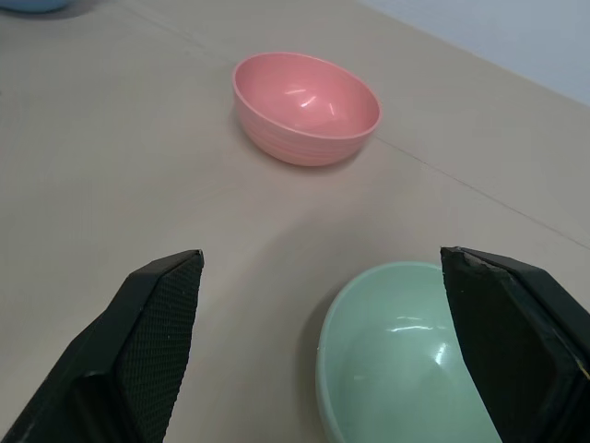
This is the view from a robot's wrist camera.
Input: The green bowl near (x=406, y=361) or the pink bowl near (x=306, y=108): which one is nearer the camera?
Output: The green bowl is closer.
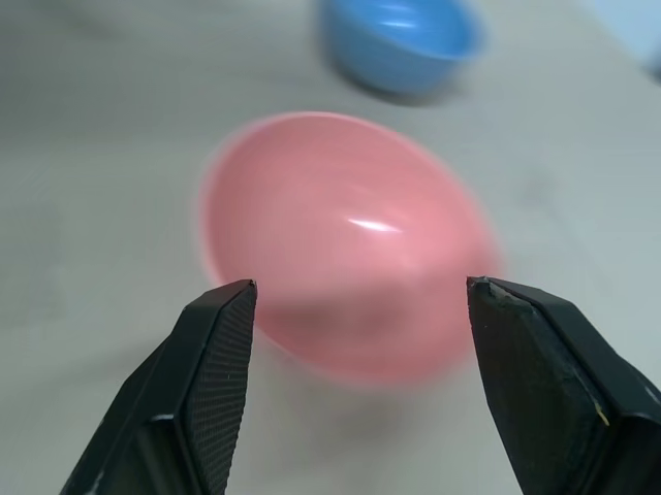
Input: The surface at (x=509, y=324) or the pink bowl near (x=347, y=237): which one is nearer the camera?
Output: The surface at (x=509, y=324) is closer.
